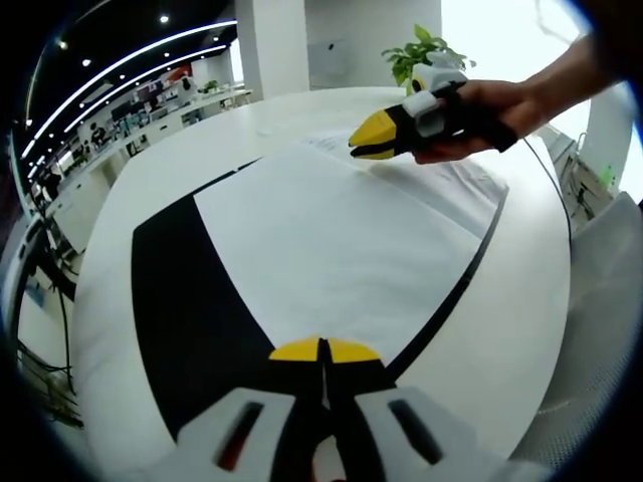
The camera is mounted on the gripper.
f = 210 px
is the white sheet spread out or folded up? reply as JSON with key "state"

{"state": "spread out"}

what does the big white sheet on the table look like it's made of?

Paper or thin fabric

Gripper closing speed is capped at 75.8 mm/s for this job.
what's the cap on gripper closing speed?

75.8 mm/s

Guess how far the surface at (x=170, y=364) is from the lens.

It's roughly 0.104 m from the lens.

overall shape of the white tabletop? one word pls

Round

